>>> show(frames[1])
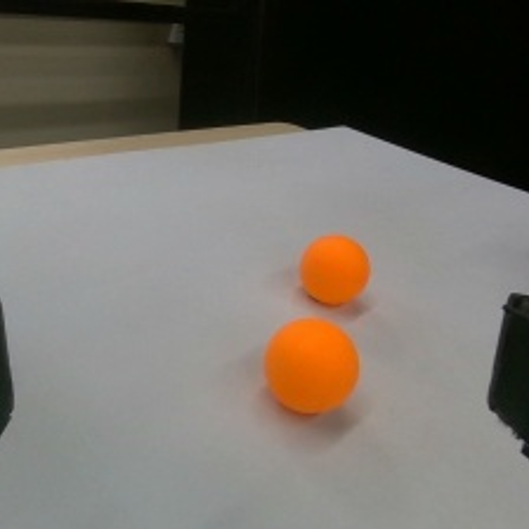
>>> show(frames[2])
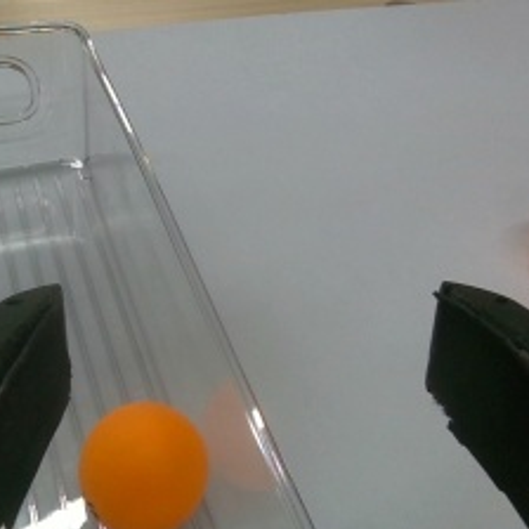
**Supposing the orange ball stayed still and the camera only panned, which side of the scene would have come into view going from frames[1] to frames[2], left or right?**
right

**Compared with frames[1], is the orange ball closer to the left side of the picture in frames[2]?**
yes

